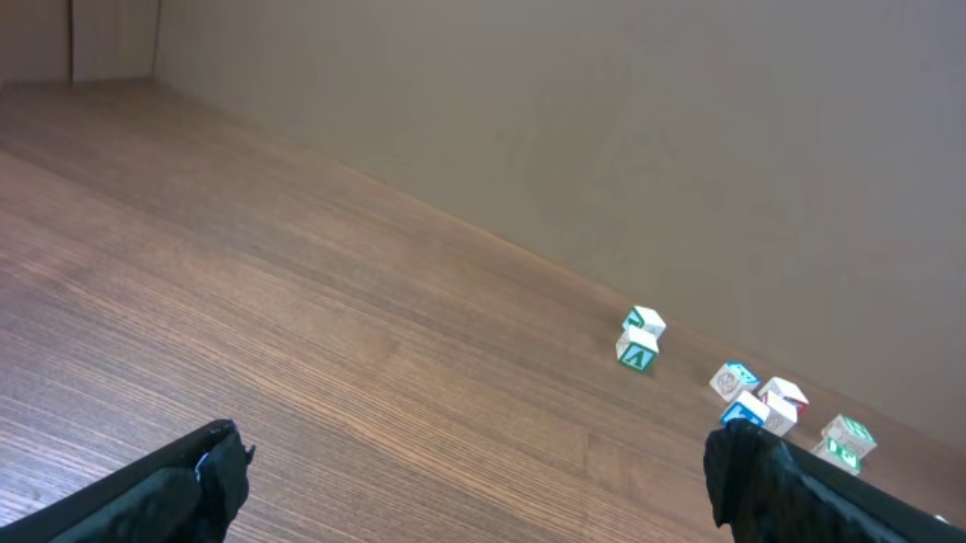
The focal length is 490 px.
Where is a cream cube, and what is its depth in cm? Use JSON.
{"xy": [639, 341], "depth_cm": 48.5}
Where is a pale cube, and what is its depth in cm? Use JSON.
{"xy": [746, 408], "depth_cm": 45.7}
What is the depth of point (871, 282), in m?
0.57
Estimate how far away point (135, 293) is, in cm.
32.3
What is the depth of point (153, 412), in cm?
26.0
